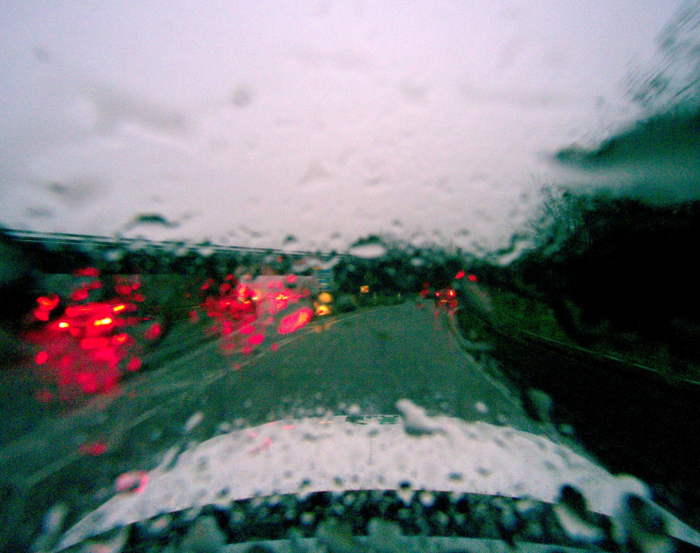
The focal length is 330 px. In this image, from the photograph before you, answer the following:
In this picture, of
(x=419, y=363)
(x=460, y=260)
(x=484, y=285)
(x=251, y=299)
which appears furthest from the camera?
(x=460, y=260)

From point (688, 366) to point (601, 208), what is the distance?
16379mm

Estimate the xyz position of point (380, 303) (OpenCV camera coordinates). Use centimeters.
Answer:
(251, 216, 2625)

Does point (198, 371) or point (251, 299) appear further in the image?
point (251, 299)

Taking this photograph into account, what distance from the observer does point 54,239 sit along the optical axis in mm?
29769

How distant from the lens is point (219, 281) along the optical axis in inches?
1830

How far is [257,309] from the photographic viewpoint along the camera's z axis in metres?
22.0

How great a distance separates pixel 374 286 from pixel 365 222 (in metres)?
5.07

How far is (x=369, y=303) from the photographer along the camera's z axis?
26.3 meters

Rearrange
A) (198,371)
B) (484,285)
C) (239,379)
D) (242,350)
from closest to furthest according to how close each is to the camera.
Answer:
(239,379), (198,371), (242,350), (484,285)

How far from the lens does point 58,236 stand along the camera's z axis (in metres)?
30.4

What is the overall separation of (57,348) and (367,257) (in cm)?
1893

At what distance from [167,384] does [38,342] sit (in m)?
9.62

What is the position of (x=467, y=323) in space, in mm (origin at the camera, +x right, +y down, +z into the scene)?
(4747, 1871, 12836)

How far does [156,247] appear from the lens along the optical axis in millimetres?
36078

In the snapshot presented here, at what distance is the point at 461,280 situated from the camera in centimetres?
1931

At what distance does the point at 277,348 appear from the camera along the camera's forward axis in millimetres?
8905

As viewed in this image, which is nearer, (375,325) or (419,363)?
(419,363)

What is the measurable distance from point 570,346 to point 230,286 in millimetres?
52732

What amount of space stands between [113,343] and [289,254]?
28.9 m

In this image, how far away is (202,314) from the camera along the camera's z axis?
67.7 ft

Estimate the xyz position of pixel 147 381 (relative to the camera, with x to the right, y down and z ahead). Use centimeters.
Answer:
(-365, 189, 608)

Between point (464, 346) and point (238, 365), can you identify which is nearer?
point (238, 365)
